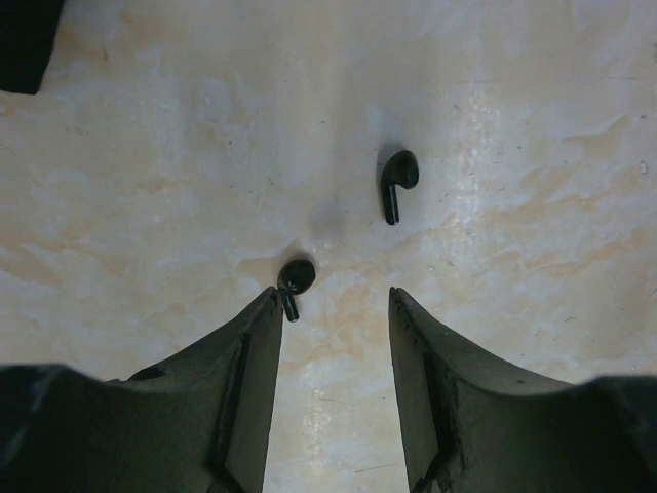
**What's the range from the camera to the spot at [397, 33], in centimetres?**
14.8

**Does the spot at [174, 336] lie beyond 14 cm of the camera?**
Yes.

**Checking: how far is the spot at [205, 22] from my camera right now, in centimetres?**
14.3

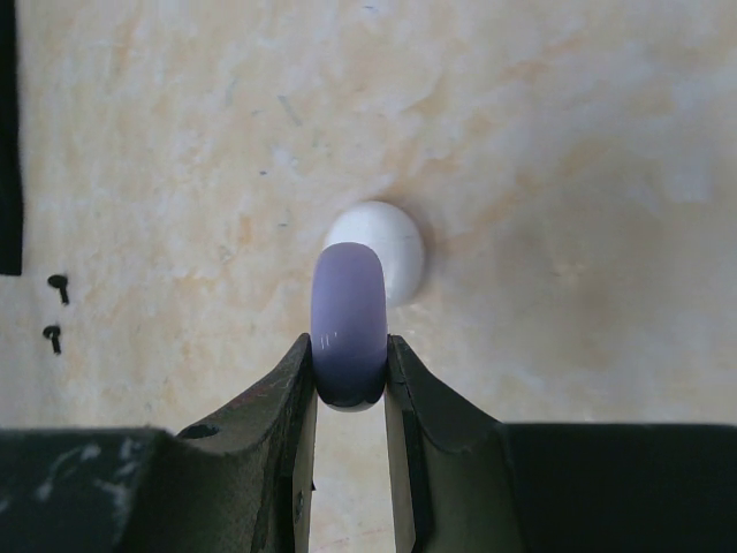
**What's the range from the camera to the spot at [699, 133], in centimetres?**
13.8

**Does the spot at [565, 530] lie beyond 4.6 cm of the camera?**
No.

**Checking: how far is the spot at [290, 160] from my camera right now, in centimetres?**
24.7

